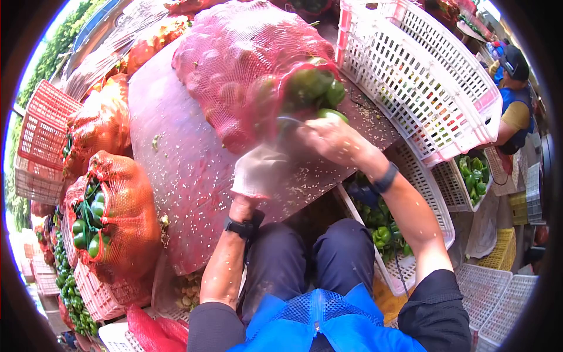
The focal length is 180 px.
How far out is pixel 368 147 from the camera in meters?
0.28

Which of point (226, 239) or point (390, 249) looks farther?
point (390, 249)

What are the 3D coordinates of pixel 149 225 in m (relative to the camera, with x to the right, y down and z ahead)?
(-0.335, 0.120, 0.371)

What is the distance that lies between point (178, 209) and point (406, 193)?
0.61m

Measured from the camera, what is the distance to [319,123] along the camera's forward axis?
0.985 ft

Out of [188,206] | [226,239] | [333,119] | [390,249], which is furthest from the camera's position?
[390,249]

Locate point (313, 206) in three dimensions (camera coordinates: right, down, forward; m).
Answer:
(0.145, 0.110, 0.743)

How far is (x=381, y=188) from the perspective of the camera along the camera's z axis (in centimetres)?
28.6

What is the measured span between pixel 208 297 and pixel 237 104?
1.334 ft

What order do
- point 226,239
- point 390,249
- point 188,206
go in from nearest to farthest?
point 226,239, point 188,206, point 390,249

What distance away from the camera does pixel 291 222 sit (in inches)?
31.78

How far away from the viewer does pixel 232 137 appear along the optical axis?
38.6 centimetres

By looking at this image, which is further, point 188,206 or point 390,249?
point 390,249

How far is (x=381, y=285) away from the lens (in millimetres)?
648

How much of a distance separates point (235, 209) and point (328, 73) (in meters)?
0.38

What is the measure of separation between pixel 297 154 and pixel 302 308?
372mm

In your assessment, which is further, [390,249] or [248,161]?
[390,249]

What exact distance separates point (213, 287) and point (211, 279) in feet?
0.06

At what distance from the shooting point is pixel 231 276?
320 mm

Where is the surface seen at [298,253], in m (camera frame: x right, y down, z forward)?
(0.045, 0.171, 0.391)

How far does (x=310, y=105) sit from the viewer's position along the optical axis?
46.2cm

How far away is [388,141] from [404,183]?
25.0 cm

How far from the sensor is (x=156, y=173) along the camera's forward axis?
0.55 metres
